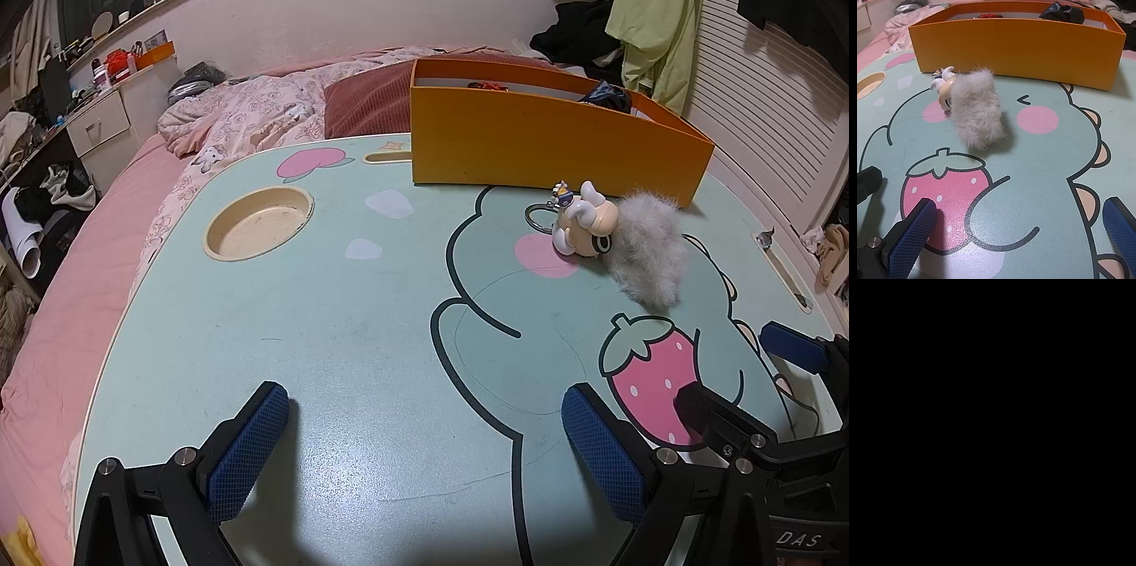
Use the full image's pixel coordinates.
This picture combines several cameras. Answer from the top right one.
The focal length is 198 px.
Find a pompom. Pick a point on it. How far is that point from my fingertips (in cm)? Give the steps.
Where the fingertips would meet: pixel (1021, 197), depth ≈ 12.9 cm
Pompom: pixel (978, 114), depth ≈ 12.7 cm
Forward = object depth − fingertip depth = 12.7 − 12.9 = -0.2 cm
Right of the fingertips ≈ -2.8 cm
Down from the fingertips ≈ -5.5 cm
Total distance = √(forward² + right² + down²) = √((-0.2)² + (-2.8)² + (-5.5)²) = 6.2 cm
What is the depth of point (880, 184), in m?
0.12
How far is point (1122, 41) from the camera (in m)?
0.14
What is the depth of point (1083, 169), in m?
0.13
